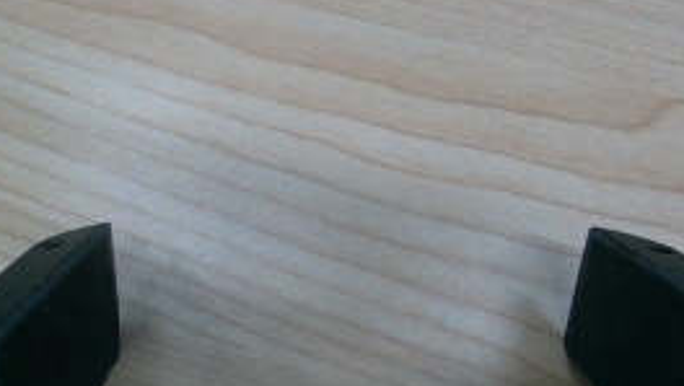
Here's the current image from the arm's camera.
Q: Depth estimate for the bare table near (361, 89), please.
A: ~0.131 m
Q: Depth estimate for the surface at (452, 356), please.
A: ~0.100 m
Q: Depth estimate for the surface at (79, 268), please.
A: ~0.073 m
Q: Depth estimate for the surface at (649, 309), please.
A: ~0.076 m
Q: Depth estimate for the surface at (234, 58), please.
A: ~0.133 m
